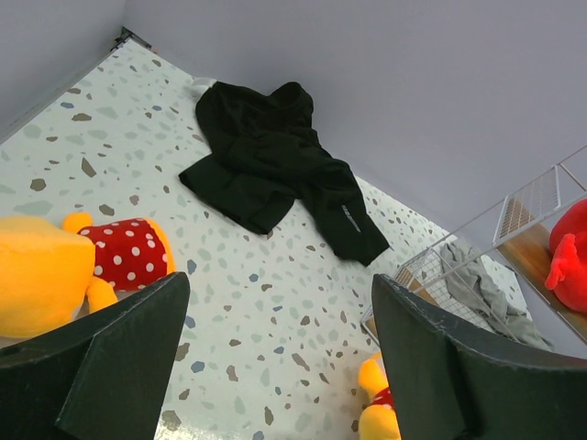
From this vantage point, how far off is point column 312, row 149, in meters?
about 0.630 meters

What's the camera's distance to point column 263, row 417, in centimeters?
about 39.7 centimeters

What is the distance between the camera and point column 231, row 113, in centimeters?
about 61.9 centimeters

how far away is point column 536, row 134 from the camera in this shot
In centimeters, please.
about 72.2 centimeters

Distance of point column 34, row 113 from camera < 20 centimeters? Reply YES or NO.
NO

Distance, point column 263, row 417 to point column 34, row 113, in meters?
about 0.473 meters

